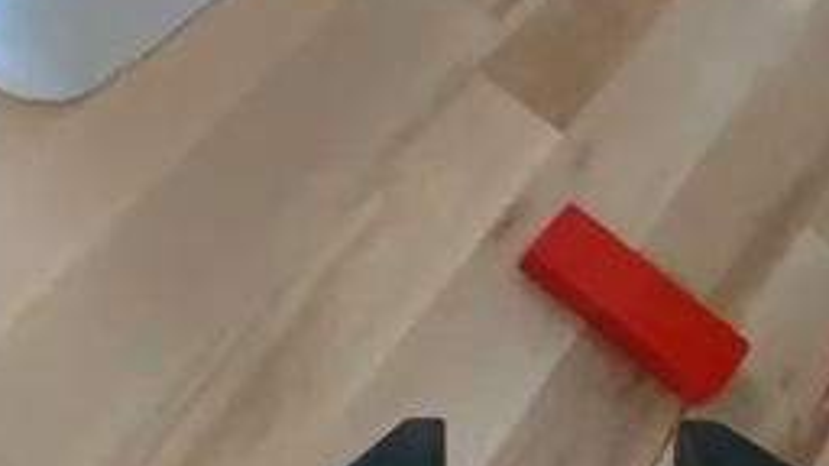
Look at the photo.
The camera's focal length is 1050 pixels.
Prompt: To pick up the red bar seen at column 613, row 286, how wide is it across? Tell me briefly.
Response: The width of the red bar seen at column 613, row 286 is 2.8 cm.

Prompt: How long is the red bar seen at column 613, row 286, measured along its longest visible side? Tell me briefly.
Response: Tip to tip, the red bar seen at column 613, row 286 measures about 7.6 cm.

